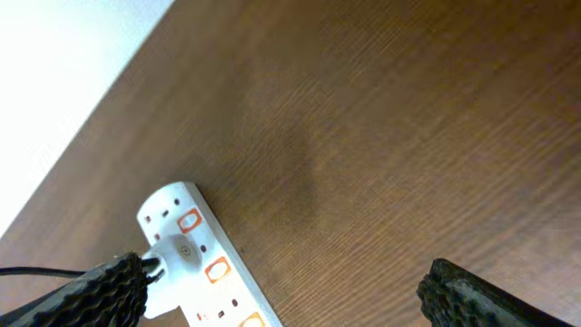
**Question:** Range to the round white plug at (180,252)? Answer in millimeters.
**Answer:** Its depth is about 246 mm.

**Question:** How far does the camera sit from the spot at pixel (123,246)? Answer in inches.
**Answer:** About 14 in.

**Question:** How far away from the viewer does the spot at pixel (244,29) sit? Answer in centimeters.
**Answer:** 32 cm, roughly.

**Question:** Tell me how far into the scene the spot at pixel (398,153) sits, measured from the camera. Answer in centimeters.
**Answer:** I'd say 24 cm.

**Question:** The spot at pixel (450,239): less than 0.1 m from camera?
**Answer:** no

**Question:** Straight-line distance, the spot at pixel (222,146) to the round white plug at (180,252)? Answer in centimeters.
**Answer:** Around 11 cm, point to point.

